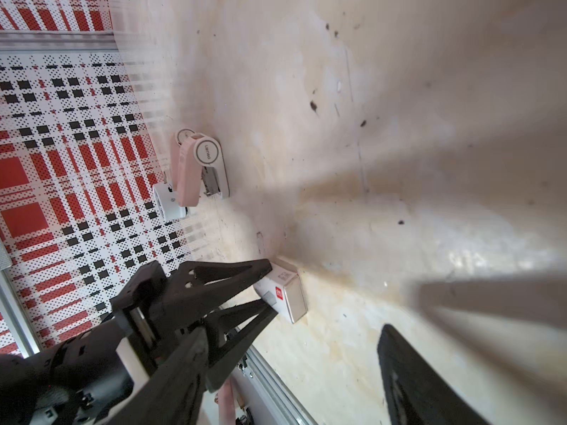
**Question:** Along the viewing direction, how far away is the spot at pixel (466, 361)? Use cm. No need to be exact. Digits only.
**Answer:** 9

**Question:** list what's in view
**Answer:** A black gripper, a small white box with red markings, a pink and white gadget, a worn pale tabletop, a red, black and white plaid surface, and dark fingertips at the bottom edge.

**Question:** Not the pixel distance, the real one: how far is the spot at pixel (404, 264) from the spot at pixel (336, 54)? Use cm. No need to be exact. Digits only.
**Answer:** 8

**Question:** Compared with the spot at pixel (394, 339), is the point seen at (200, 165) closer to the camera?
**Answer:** Nope.

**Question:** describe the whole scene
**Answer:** A worn, pale tabletop with dark specks and scratches fills most of the view. On the left, a black robot gripper has its fingers around a small white box with red markings, and a pink and white gadget sits nearby. Behind them is a red, black and white plaid surface, and the camera's own dark fingertips poke in at the bottom.

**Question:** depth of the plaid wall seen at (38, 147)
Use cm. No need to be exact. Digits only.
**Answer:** 65

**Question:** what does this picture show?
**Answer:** A wrist camera's view of a black robot gripper holding a small white and red box over a worn pale table, with a pink and white gadget close by.

